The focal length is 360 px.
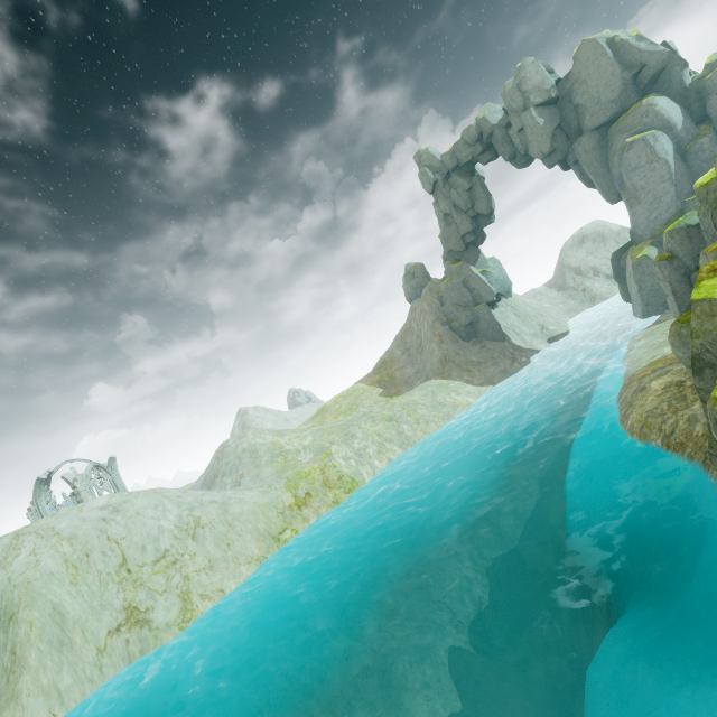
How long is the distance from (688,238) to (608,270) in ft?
176

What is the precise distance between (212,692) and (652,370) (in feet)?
81.6

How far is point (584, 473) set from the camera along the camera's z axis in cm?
1680

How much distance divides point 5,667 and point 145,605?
18.8 ft

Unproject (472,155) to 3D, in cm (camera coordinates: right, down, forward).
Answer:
(1371, -2451, 4322)

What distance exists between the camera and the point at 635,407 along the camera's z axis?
47.9 feet

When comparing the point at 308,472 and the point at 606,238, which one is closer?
the point at 308,472

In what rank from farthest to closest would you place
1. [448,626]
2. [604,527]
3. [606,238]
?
[606,238] > [448,626] > [604,527]

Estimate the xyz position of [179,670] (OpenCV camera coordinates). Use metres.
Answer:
(-8.55, 14.93, 17.16)

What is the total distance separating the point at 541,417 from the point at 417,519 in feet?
52.0

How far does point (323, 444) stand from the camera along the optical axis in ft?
105

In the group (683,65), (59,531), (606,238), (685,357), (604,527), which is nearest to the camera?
(685,357)

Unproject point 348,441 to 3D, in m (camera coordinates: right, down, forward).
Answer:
(-0.82, 7.17, 30.80)

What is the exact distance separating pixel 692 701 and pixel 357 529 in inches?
737

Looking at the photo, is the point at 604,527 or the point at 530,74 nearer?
the point at 604,527

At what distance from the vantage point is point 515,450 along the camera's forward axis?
2889 centimetres

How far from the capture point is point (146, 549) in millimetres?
21312

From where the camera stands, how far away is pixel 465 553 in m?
21.6

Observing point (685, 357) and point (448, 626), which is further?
point (448, 626)

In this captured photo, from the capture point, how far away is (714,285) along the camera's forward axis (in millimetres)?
7641

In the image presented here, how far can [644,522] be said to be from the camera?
40.4 ft

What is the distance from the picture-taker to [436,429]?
31.8m

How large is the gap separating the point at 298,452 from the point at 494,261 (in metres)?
37.5
